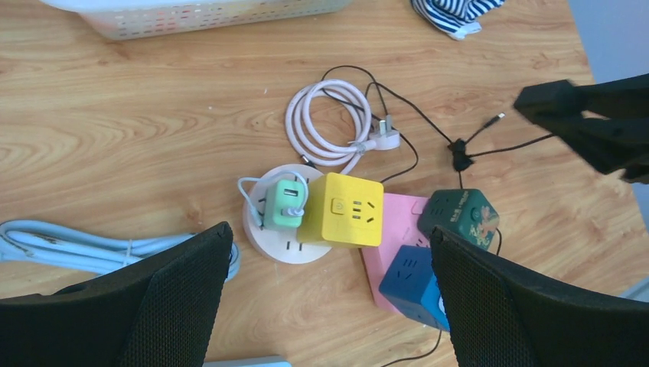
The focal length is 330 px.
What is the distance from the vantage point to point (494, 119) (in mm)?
511

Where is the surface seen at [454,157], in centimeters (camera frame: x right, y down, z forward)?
(17.3, -4.2, 46.1)

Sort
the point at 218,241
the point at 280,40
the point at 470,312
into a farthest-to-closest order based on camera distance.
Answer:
1. the point at 280,40
2. the point at 218,241
3. the point at 470,312

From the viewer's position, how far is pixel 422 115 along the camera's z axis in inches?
17.91

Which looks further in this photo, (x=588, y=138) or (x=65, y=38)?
(x=65, y=38)

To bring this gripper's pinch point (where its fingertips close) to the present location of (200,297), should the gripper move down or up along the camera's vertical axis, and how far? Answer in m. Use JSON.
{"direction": "down", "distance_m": 0.020}

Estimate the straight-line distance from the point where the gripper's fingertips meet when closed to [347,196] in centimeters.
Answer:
13.9

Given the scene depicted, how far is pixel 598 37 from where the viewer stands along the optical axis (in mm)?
680

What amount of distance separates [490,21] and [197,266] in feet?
2.07

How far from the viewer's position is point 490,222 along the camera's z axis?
0.35 metres

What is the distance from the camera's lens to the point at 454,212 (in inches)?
13.32

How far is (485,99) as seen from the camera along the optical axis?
51.6 centimetres

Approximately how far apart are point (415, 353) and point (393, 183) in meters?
0.20

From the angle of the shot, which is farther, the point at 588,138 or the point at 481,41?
the point at 481,41

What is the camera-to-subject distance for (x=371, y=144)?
1.265ft

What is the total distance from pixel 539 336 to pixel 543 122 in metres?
0.30

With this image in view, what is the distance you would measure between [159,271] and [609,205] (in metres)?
0.76

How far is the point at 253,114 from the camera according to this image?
361 millimetres

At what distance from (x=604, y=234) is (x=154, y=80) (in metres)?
0.73

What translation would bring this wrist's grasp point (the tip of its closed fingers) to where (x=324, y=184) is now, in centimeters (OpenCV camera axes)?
(-0.5, -2.0, 13.5)

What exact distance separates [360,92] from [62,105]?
297mm

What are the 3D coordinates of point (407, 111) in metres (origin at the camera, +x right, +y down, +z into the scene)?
(0.105, -0.103, 0.448)

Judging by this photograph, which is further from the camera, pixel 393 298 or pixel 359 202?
pixel 393 298

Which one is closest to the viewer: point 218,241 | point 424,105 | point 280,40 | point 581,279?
point 218,241

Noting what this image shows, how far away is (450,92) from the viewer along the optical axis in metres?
0.49

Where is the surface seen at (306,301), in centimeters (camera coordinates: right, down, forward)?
(-2.5, 12.0, 34.6)

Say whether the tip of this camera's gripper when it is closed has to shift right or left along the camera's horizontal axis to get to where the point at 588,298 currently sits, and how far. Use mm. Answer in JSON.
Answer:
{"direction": "right", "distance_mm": 54}
